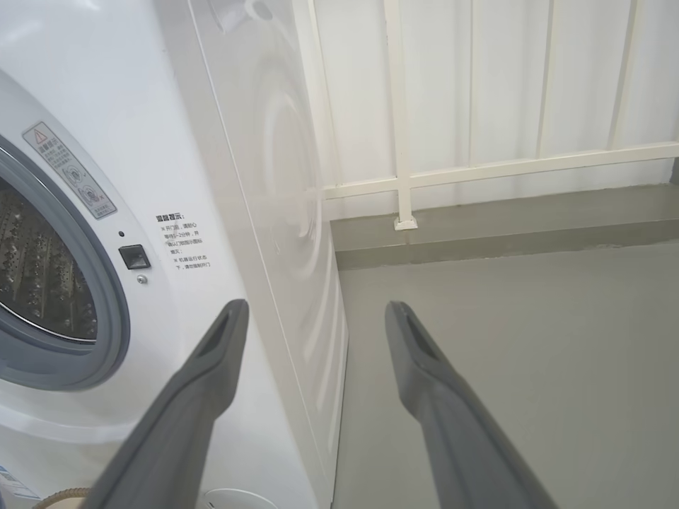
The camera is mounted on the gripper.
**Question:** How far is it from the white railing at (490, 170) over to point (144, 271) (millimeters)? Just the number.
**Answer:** 1107

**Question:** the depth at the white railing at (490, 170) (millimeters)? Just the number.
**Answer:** 1151

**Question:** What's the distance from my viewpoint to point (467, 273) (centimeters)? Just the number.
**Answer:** 108

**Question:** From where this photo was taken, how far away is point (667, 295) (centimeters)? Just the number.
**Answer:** 84

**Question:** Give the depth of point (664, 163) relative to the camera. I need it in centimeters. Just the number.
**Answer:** 119

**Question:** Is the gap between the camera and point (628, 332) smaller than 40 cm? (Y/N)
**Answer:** N.

